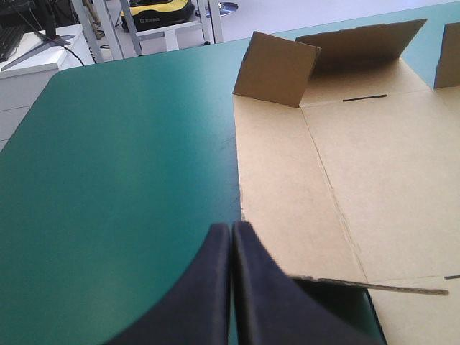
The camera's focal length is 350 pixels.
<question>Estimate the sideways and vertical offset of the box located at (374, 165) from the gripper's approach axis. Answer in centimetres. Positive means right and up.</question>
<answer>[+15.8, -7.5]</answer>
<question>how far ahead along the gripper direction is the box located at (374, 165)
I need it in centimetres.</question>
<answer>25.3</answer>
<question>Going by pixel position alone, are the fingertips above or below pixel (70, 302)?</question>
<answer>above</answer>
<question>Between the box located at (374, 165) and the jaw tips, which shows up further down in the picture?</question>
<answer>the jaw tips</answer>
